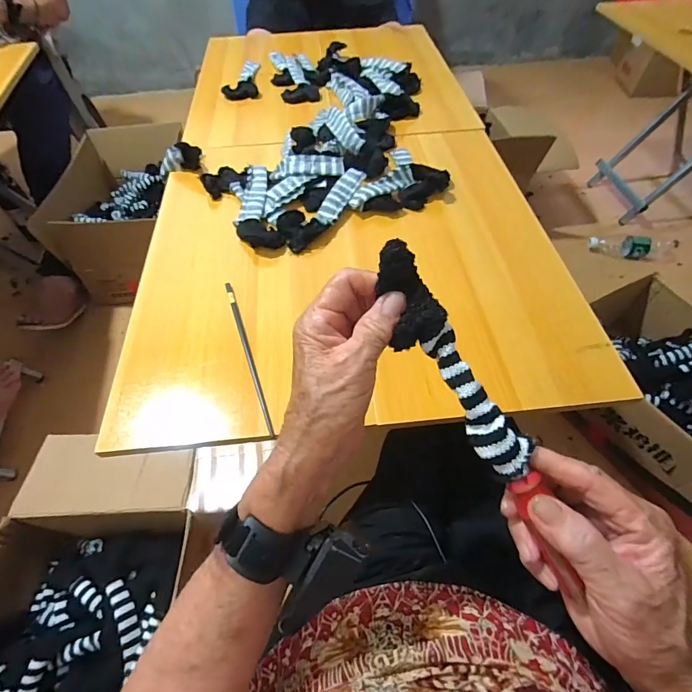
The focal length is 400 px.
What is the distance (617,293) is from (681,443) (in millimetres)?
432

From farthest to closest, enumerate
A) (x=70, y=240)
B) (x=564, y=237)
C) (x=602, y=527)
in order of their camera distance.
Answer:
(x=564, y=237), (x=70, y=240), (x=602, y=527)

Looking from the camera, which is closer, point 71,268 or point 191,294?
point 191,294

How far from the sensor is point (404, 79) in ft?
2.809

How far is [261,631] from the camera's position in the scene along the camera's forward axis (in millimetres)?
266

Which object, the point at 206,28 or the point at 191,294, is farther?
the point at 206,28

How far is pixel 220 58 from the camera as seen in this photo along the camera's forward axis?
102.5 cm

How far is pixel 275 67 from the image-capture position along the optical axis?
950mm

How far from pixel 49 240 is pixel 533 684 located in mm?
1310

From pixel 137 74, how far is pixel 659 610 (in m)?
2.718

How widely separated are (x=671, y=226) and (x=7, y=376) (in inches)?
77.09

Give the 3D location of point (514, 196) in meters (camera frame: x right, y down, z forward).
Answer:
(0.280, -0.248, 0.665)

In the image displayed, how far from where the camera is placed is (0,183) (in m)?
1.248

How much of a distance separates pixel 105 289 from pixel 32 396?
354 mm

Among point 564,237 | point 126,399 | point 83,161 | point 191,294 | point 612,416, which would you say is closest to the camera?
point 126,399

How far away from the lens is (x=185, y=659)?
0.249 metres

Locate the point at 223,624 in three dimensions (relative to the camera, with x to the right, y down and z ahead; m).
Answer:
(-0.076, 0.173, 0.250)

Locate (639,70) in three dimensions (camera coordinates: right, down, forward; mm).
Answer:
(1335, -1250, 1826)

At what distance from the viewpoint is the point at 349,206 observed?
0.640 metres

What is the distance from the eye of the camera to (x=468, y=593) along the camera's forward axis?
0.343m

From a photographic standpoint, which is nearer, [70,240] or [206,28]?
[70,240]

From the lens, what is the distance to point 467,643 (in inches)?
11.13

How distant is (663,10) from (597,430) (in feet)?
3.750
